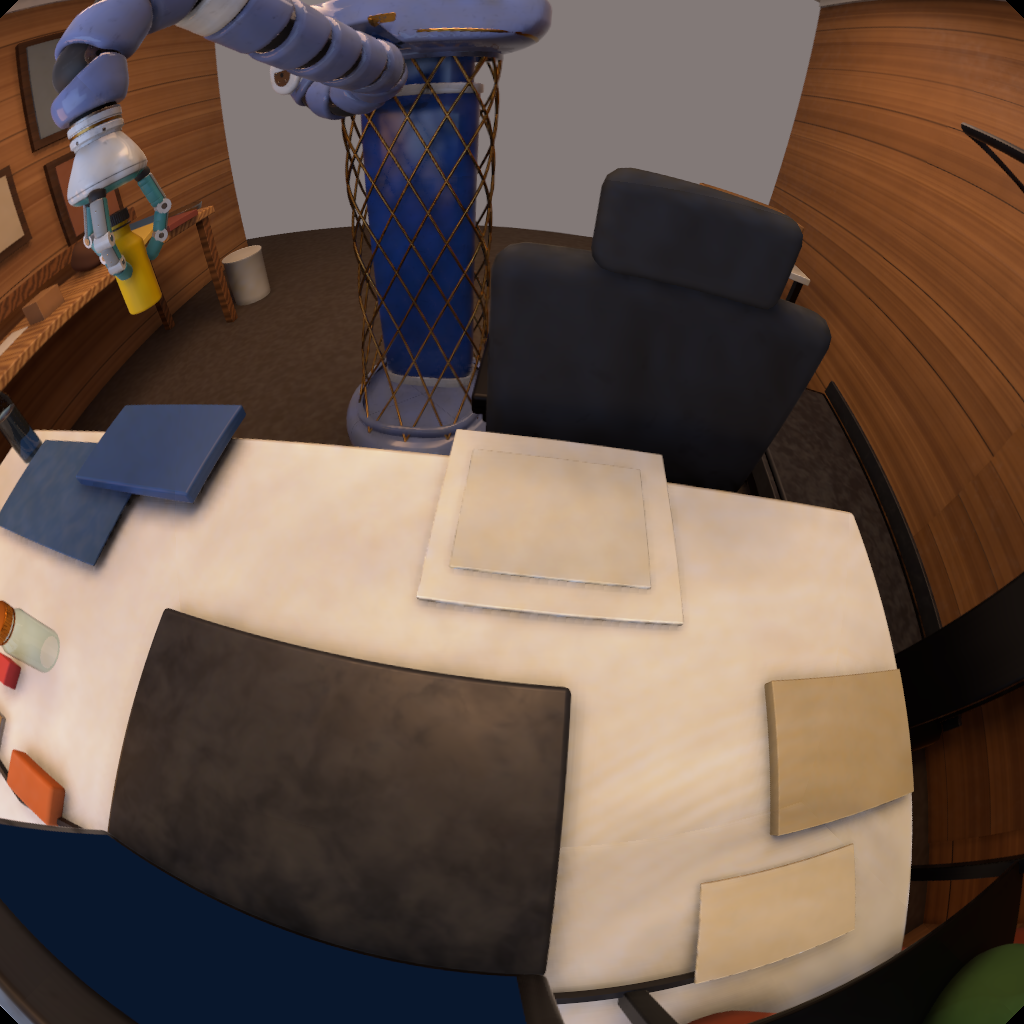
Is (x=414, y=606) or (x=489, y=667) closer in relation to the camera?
(x=489, y=667)

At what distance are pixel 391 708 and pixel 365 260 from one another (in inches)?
125.48

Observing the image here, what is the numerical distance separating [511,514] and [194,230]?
12.131 feet

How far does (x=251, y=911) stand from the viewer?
0.715ft

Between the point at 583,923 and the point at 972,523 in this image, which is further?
the point at 972,523

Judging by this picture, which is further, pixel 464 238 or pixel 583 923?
pixel 464 238

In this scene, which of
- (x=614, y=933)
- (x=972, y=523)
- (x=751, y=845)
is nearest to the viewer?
(x=614, y=933)

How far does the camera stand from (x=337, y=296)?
2282 mm

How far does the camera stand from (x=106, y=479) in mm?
463

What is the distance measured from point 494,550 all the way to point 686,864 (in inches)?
15.89

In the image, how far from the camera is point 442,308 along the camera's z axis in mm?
1219

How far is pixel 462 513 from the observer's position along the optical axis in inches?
19.94

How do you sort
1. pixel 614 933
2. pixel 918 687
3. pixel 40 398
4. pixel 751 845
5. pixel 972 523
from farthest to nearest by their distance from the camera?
pixel 40 398 > pixel 972 523 > pixel 918 687 > pixel 751 845 > pixel 614 933

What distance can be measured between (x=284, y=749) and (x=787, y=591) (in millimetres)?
615

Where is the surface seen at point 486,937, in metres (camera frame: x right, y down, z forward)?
(-0.022, 0.365, 0.238)

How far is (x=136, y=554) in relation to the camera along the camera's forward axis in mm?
443

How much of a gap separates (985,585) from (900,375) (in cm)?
101.8

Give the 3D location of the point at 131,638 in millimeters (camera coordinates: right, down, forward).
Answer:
(-484, 161, 376)

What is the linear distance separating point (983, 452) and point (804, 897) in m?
1.665

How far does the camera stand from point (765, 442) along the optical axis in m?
0.625

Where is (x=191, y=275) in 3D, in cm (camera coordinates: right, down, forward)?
(-251.0, -185.2, 233.3)

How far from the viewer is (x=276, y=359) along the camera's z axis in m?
1.881

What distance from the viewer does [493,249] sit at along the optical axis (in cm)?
280.1
